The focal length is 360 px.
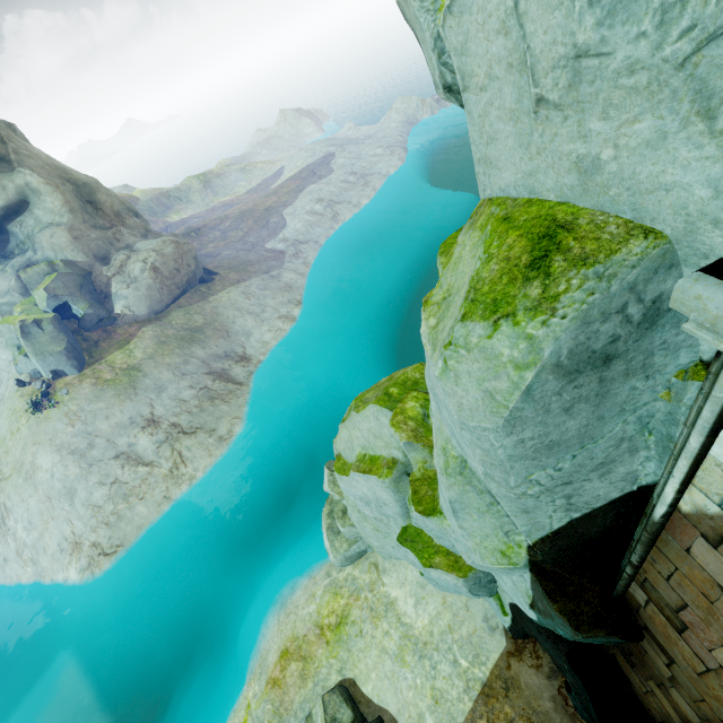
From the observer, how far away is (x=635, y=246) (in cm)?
225

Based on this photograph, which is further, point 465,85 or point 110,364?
point 110,364

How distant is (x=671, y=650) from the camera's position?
3986 mm

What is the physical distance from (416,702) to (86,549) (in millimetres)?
20520

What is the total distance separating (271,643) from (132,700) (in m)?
11.6

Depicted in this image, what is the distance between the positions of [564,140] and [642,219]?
698mm

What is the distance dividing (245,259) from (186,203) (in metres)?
31.3

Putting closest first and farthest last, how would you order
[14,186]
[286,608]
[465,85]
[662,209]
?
[662,209]
[465,85]
[286,608]
[14,186]

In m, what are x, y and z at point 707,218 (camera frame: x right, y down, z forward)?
(1.89, -0.78, 1.98)

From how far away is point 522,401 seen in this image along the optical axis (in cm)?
264

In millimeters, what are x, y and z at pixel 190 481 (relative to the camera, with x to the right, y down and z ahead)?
(-10800, 7592, 22812)

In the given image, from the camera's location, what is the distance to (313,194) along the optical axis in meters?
43.9

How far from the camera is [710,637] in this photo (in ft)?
10.2

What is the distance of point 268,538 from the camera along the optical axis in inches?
860

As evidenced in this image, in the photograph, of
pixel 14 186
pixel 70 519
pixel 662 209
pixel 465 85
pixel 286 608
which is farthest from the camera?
pixel 14 186

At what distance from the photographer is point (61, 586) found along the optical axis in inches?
838

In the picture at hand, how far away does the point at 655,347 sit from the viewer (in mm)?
2713

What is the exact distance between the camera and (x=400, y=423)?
6.90 meters

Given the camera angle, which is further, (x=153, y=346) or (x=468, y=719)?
(x=153, y=346)

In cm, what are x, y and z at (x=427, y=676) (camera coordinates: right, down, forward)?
(201, 958, 1101)

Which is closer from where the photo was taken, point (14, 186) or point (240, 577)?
point (240, 577)

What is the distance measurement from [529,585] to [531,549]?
1.20 metres

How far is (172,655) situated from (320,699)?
12402 millimetres
